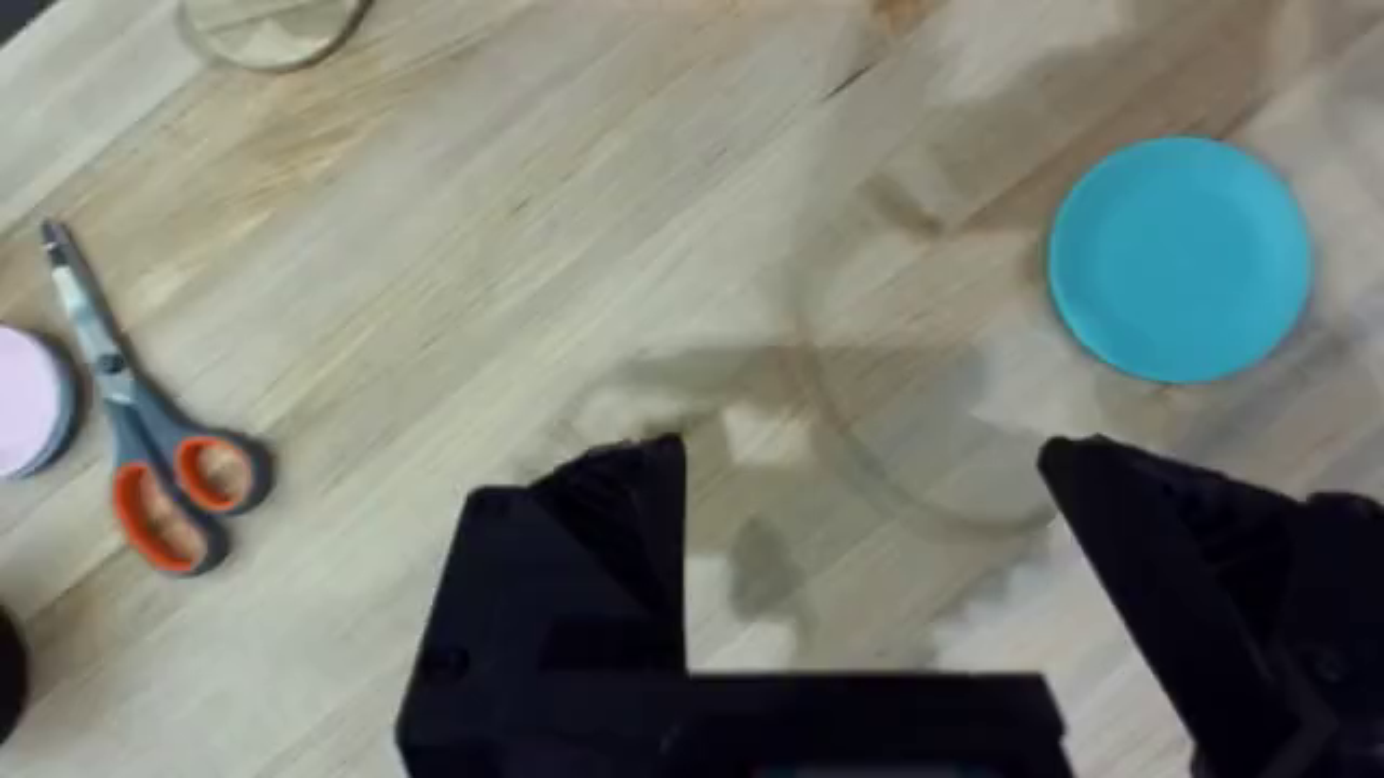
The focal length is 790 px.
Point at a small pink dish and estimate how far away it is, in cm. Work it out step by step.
Pixel: (33, 405)
Edge pixels: (43, 333), (43, 470)
Size in the image = 470 - 333 = 137 px
Actual size ~ 7.1 cm
Depth = focal length * actual size / size in the image = 790 * 7.1 / 137 = 40.9 cm
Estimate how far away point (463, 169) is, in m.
0.41
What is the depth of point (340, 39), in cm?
41.6
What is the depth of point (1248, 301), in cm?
36.1
